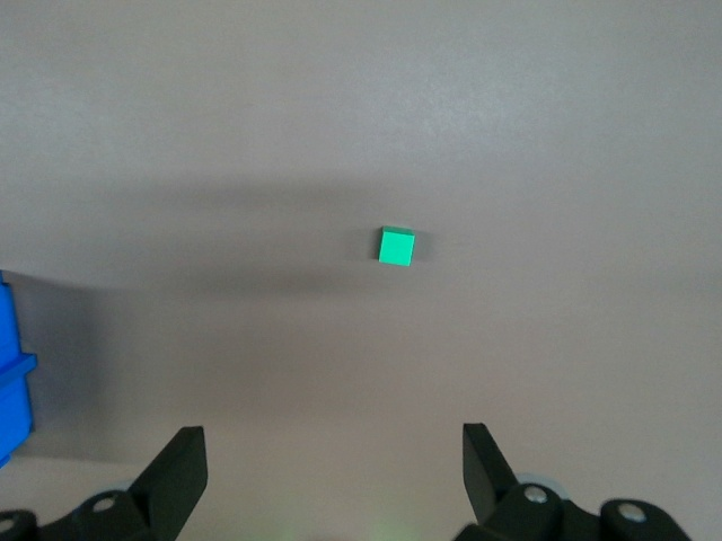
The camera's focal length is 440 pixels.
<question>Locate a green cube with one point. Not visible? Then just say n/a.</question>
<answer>396,247</answer>
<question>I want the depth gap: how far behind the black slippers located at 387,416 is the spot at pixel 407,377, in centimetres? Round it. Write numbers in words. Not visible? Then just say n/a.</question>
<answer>n/a</answer>
